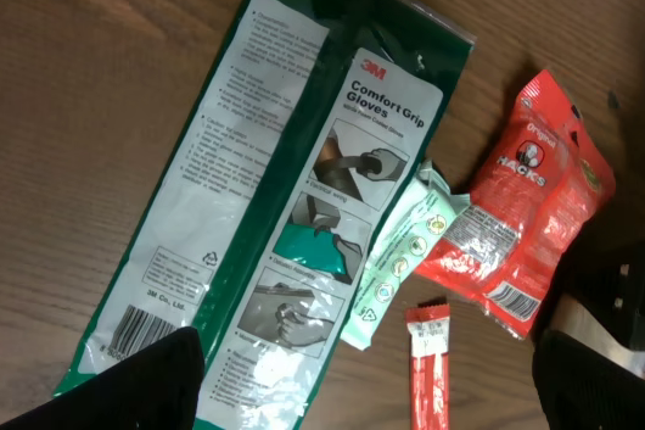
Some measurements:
Which direction, left or right, would a camera pan that heads toward the red snack bag near x=542, y=186? Answer: right
Someone directly in front of the camera, looking back at it, wants to face the red snack bag near x=542, y=186. Should they turn left or right? Answer: left
